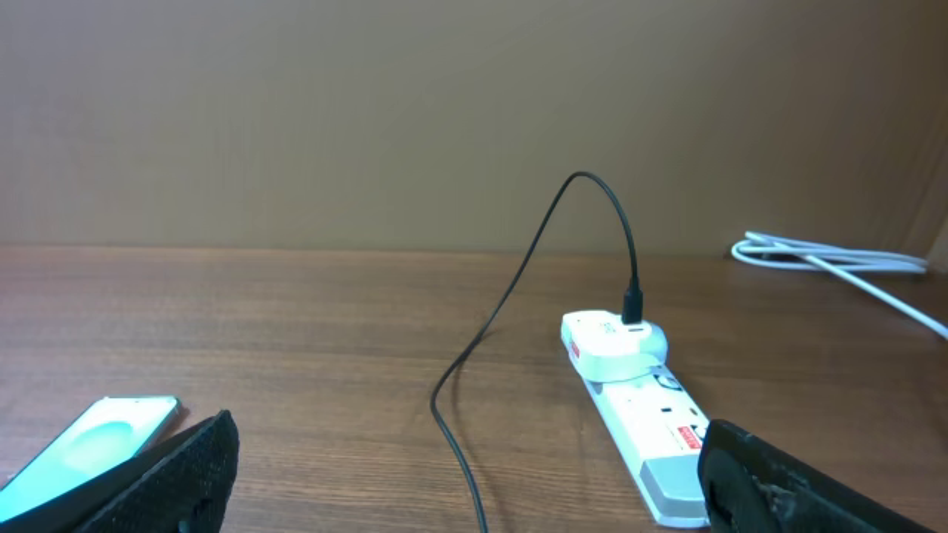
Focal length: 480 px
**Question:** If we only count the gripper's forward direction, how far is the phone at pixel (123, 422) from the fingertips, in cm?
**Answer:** 19.5

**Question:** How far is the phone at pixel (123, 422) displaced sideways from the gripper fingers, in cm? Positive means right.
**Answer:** -25.4

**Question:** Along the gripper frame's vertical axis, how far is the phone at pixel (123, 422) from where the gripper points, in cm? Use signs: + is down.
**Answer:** 17.8

